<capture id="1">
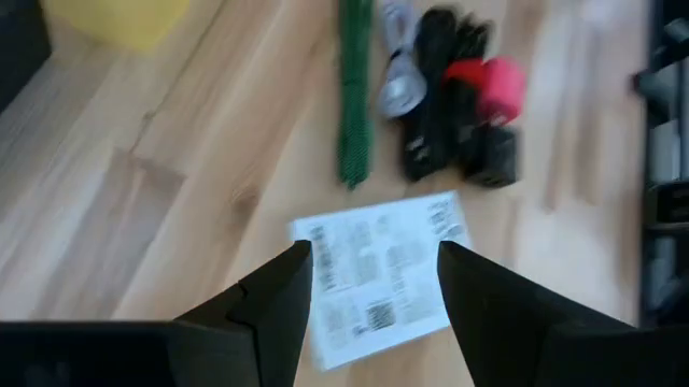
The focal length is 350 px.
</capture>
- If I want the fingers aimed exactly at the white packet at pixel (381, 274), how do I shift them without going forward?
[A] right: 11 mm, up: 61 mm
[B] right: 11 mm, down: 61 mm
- B
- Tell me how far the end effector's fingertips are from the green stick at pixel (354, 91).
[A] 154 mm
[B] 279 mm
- A
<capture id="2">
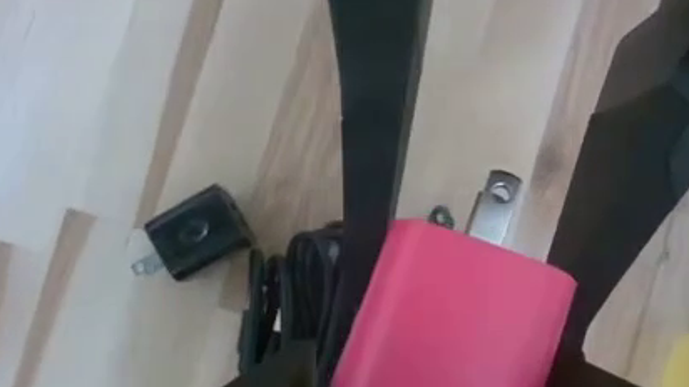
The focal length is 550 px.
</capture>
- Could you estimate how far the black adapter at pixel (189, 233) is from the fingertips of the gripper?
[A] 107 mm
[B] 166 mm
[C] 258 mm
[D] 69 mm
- B
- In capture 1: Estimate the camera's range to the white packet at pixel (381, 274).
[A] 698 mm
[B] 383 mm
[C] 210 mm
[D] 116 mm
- C
